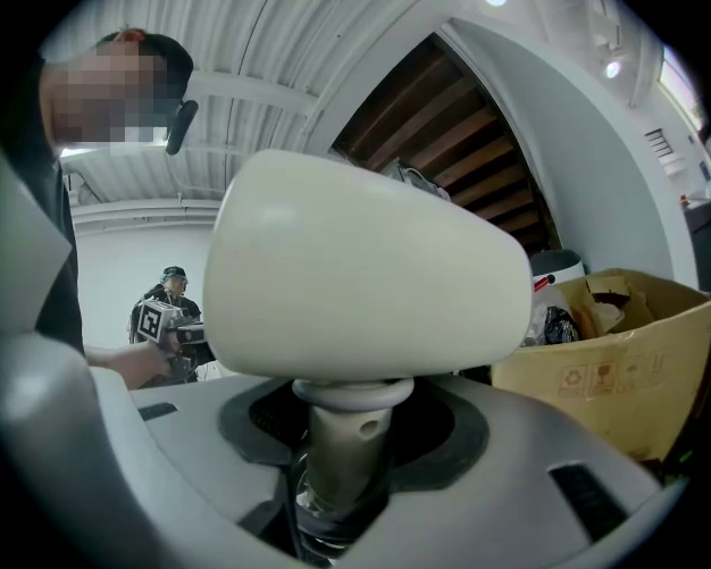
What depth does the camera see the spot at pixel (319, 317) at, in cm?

Along the camera's viewing axis, the spot at pixel (319, 317) is 4.6 cm out.

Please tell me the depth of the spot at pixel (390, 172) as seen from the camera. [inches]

The distance from the camera to the spot at pixel (390, 172) is 31.4 in.

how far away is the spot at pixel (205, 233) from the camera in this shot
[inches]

From where the picture was taken, the spot at pixel (205, 233) is about 68.5 in away.

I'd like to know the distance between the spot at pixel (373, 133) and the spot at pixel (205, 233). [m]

As the crow flies, the spot at pixel (373, 133) to the spot at pixel (205, 233) is 2.251 m.

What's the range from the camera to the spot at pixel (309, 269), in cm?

Relative to the camera, the spot at pixel (309, 269) sits at a depth of 4.4 cm.

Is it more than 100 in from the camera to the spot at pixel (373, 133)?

No

